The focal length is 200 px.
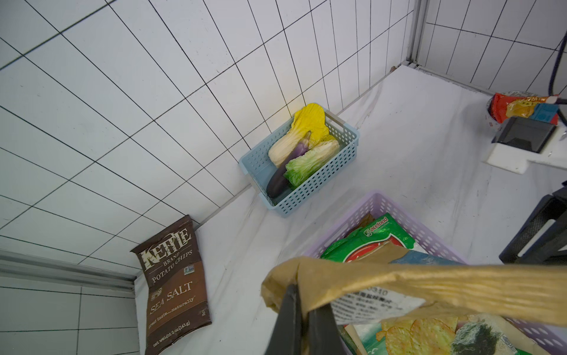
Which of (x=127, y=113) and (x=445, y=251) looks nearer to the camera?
(x=445, y=251)

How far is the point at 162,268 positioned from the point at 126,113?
1.293ft

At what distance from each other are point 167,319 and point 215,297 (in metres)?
0.113

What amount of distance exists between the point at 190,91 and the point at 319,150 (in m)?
0.319

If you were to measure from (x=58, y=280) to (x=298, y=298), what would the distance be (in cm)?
67.9

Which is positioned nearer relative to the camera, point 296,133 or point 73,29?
point 73,29

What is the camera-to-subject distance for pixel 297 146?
54.1 centimetres

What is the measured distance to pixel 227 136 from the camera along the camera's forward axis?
52.6 centimetres

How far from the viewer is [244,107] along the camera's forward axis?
506 millimetres

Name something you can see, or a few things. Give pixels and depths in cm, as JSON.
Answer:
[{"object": "dark brown Kettle bag", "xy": [175, 282], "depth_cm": 50.4}]

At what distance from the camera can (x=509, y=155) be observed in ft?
0.581

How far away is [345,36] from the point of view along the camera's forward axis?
0.543 meters

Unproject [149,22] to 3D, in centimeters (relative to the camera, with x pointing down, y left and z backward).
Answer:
(-24.1, 23.9, -32.8)

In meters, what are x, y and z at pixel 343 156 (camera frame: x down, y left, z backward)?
(-0.054, -0.131, -0.518)

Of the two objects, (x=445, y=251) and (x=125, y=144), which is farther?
(x=125, y=144)

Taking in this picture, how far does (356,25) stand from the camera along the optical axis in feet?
1.785

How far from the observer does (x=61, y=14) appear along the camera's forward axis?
27.9cm

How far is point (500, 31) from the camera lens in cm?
49.3
